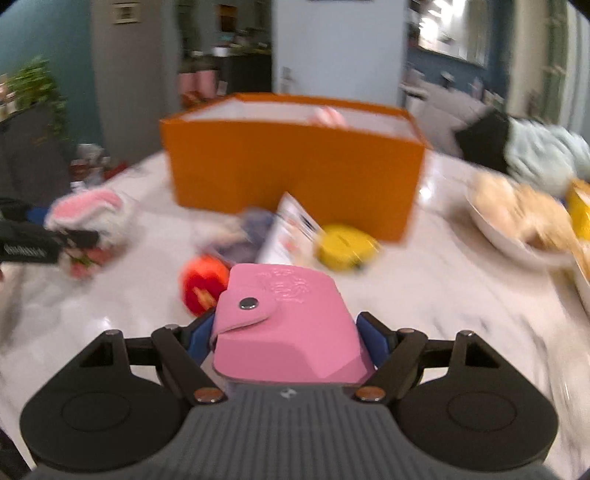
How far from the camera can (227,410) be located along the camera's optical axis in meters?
0.050

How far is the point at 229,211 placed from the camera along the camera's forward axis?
1.075ft

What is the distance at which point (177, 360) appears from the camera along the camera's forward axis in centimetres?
7.1

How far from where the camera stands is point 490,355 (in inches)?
2.70

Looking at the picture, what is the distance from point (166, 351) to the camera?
0.075 meters

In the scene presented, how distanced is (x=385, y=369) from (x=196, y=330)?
7.5 cm

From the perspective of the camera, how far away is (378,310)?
0.719 feet

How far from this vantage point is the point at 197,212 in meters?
0.339

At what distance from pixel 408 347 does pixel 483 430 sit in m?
0.045

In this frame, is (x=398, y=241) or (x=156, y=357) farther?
(x=398, y=241)

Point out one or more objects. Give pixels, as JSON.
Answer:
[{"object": "pink snap pouch", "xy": [288, 321]}]

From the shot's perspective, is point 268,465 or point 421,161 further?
point 421,161

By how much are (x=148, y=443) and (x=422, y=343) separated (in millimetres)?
86

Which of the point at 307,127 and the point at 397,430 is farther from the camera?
the point at 307,127

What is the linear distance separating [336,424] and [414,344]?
0.050 metres

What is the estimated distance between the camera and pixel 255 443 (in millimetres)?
41

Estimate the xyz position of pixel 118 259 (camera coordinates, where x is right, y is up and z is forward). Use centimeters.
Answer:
(-19.8, -0.6, 25.3)

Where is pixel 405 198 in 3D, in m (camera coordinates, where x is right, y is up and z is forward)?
(0.107, 0.058, 0.263)
